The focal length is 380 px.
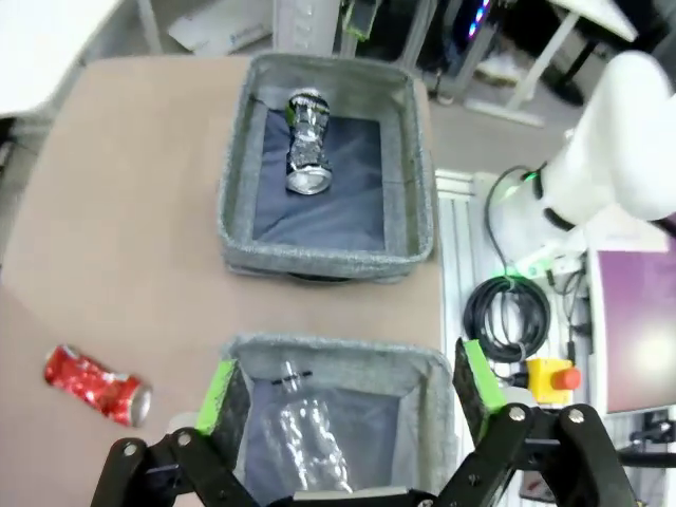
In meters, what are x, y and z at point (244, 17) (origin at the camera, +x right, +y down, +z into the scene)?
(-0.490, -1.267, 1.690)

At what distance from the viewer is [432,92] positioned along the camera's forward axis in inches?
67.09

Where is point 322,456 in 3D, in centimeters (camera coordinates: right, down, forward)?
(-1.6, 20.8, 36.7)

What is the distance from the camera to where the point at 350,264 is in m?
0.377

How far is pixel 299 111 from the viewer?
46.0 centimetres

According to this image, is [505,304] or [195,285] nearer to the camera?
[195,285]

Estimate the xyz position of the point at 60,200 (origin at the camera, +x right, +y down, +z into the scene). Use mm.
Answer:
(-381, -81, 426)

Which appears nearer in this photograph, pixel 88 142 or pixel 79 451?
pixel 79 451

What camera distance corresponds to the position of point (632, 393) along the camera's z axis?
530mm

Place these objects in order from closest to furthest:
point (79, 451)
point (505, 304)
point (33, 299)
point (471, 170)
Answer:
point (79, 451) → point (33, 299) → point (505, 304) → point (471, 170)

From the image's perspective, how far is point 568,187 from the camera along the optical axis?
0.464 metres

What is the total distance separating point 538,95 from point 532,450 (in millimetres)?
2351

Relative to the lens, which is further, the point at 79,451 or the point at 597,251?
the point at 597,251

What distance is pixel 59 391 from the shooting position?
34.6 cm

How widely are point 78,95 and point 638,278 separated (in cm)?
108.2

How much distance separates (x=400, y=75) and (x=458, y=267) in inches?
12.99

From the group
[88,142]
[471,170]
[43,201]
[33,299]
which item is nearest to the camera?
[33,299]

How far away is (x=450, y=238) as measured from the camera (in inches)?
25.64

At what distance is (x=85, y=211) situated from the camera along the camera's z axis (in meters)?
0.427

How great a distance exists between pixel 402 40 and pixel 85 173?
1.551 meters

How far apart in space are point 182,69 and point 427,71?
135.1 centimetres

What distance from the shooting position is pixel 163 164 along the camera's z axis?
46.7cm

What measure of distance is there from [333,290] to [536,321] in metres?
0.389
